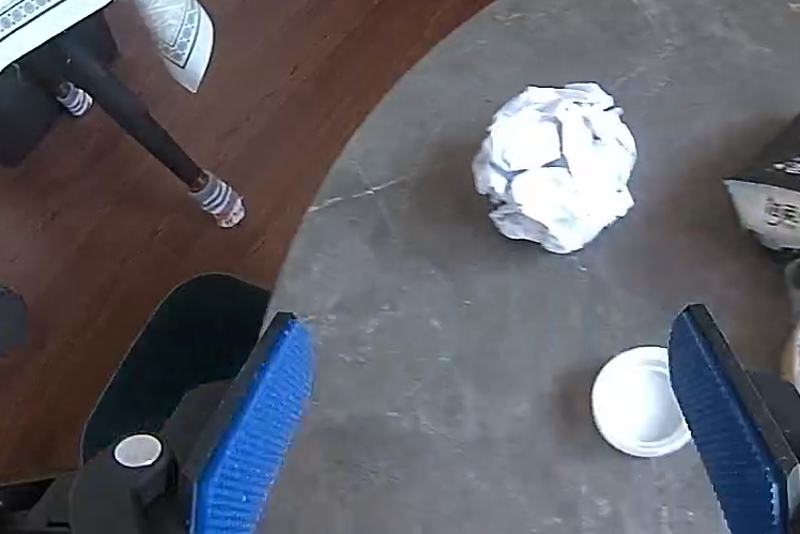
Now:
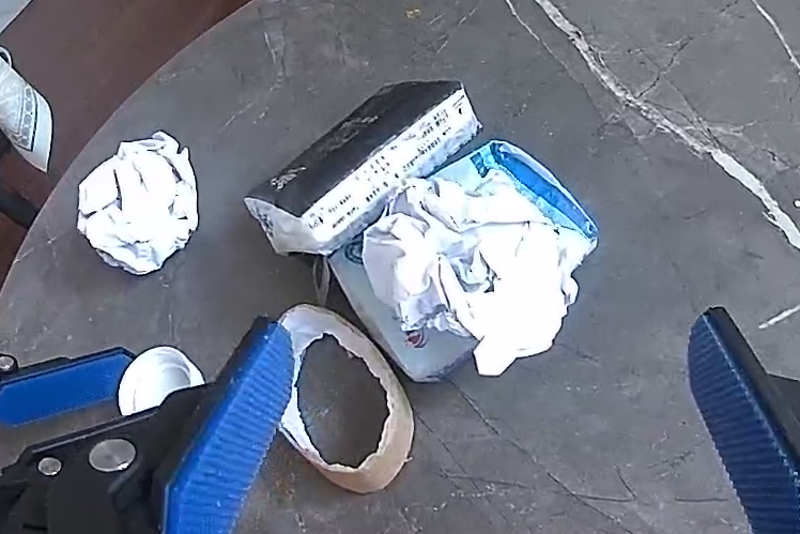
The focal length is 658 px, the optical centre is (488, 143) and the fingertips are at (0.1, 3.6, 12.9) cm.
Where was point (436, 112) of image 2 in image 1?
out of view
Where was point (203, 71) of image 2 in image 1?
[559, 19]
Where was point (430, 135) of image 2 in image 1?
out of view
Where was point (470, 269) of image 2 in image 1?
out of view
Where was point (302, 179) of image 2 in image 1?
out of view
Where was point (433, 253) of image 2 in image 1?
out of view
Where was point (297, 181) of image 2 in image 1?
out of view
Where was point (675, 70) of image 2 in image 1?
out of view
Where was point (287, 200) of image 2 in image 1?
out of view
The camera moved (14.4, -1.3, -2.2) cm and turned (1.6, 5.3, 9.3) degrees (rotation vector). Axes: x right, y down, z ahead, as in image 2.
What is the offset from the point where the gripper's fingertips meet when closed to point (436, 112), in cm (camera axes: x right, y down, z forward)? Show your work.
Same point in image 1: out of view, so can't triangulate
Estimated depth ≈ 21.0 cm
Right of the camera = (x - centre x) × depth / focal length = (436 - 488) × 21.0 / 658 = -1.7 cm
Down from the camera = (y - centre y) × depth / focal length = (112 - 143) × 21.0 / 658 = -1.0 cm
From the fingertips = (right, down, depth) - fingertips = (-1.7, -1.0, 21.0) - (0.1, 3.6, 12.9) = (-1.8, -4.6, 8.1) cm
Between the fingers? no
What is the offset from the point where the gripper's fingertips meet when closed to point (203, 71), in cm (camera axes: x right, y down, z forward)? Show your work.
Same point in image 1: (559, 19)
Lens distortion: too large to triangulate
Estimated depth ≈ 31.7 cm
Right of the camera ≈ -14.7 cm
Down from the camera ≈ -3.7 cm
From the fingertips = (right, down, depth) - fingertips = (-14.7, -3.7, 31.7) - (0.1, 3.6, 12.9) = (-14.8, -7.3, 18.8) cm
Between the fingers? no
